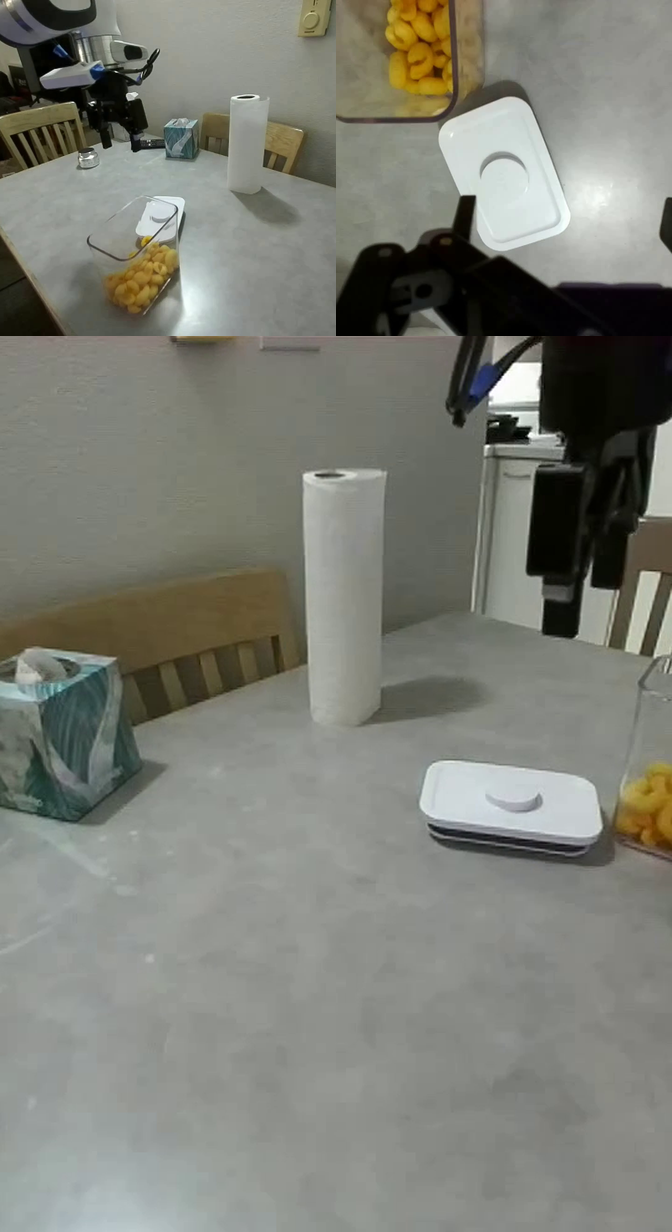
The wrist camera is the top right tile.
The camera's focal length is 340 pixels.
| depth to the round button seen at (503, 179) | 384 millimetres. |
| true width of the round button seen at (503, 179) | 53 millimetres. |
